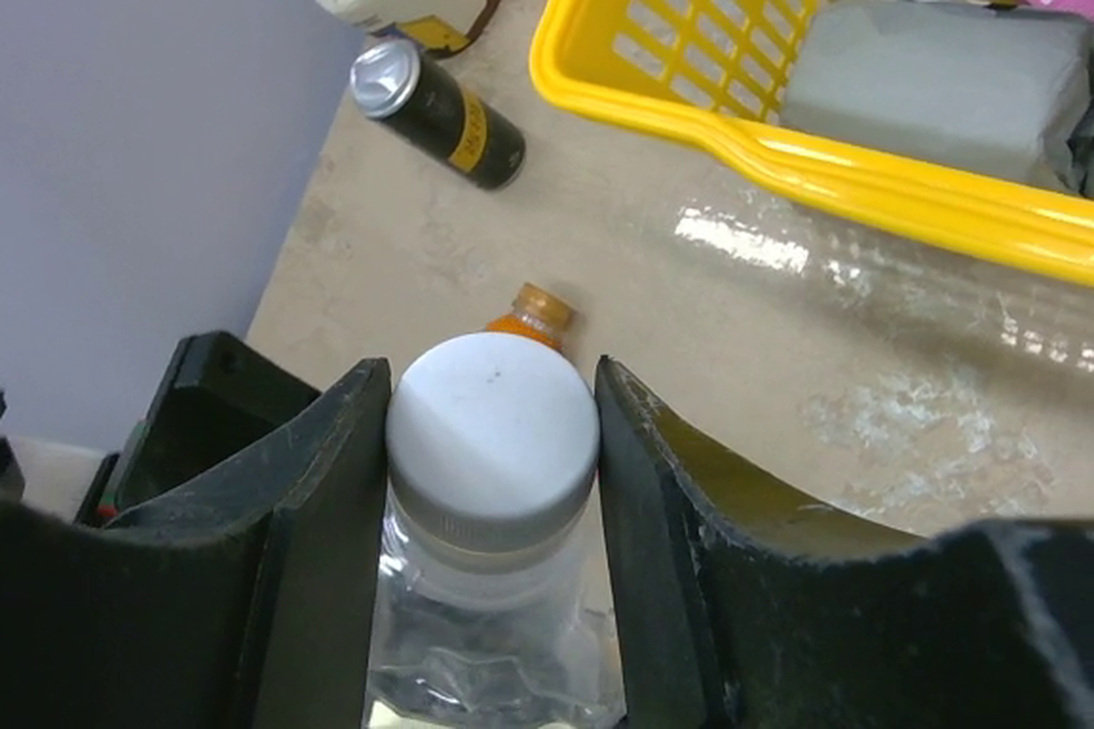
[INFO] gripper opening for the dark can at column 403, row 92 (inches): 2.0
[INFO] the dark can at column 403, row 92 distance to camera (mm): 473
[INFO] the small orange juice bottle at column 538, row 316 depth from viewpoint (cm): 52.0
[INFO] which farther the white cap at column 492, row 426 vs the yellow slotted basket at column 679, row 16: yellow slotted basket
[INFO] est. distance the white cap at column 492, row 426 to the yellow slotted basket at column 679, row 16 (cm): 26.2
